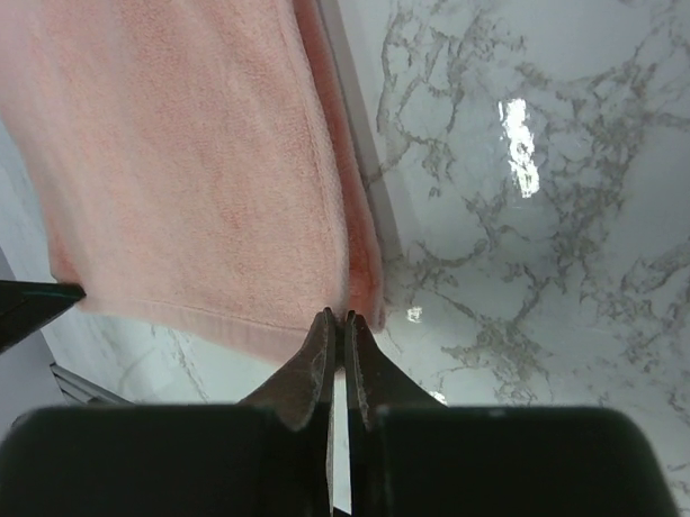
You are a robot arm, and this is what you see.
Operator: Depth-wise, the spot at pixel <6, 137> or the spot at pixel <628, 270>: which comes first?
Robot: the spot at pixel <628, 270>
